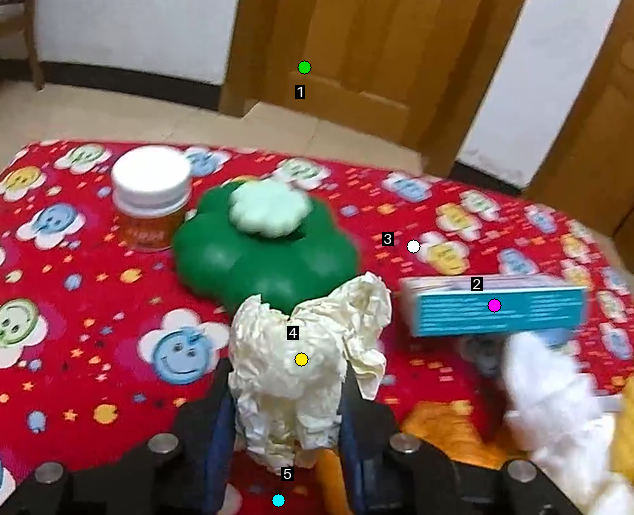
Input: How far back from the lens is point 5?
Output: about 12.3 cm
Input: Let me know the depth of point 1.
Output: about 153.2 cm
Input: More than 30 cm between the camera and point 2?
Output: no
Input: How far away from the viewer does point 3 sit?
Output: about 24.8 cm
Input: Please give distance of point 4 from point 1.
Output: about 166.2 cm
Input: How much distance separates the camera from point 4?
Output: about 9.9 cm
